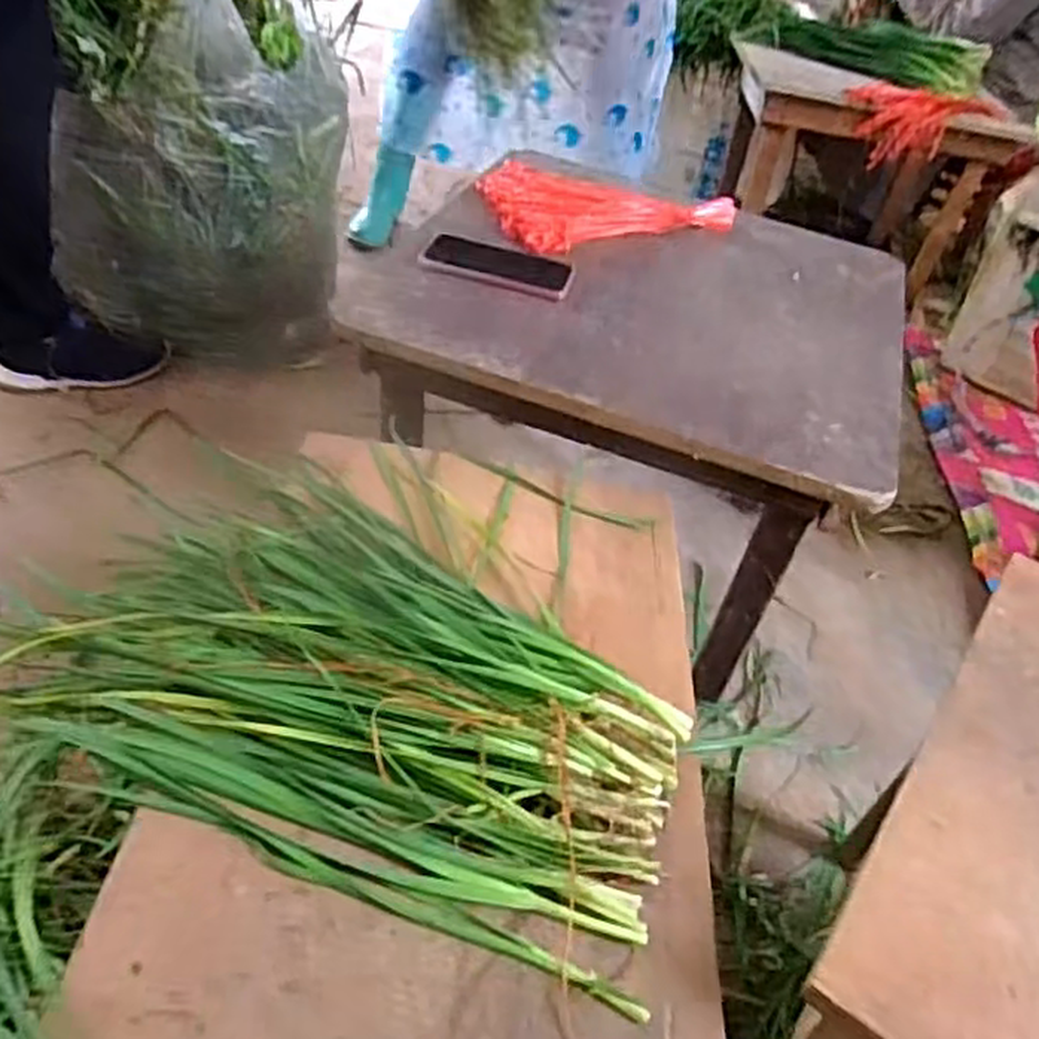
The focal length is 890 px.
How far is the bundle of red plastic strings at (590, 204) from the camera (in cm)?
113.6
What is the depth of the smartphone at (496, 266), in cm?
101.0
